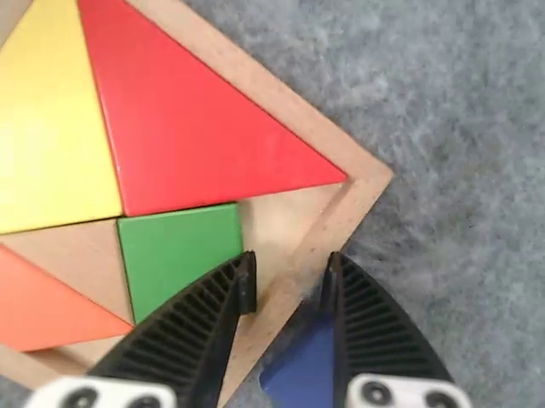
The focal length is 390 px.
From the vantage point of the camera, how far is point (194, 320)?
0.096 meters

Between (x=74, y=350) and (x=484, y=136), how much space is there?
0.159 m

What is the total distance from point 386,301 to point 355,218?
34 millimetres

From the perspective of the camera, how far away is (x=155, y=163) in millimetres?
114

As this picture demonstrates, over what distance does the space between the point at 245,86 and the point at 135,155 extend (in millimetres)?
38

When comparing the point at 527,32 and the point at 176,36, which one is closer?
the point at 176,36

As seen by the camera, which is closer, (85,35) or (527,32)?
(85,35)

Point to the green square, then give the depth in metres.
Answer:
(178, 255), 0.120 metres

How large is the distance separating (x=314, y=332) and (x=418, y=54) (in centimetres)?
10.2

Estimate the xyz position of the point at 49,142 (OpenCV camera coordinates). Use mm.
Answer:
(-61, -16, 109)

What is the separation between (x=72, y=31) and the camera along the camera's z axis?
0.105 meters

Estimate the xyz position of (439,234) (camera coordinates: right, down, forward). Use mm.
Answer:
(63, 13, 143)

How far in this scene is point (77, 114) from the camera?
109mm

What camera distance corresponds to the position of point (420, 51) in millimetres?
131

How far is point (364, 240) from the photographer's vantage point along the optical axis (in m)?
0.139

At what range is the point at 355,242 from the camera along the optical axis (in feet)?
0.455

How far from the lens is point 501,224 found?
14.6cm

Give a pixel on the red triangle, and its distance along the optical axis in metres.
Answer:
[195, 127], 0.115 metres
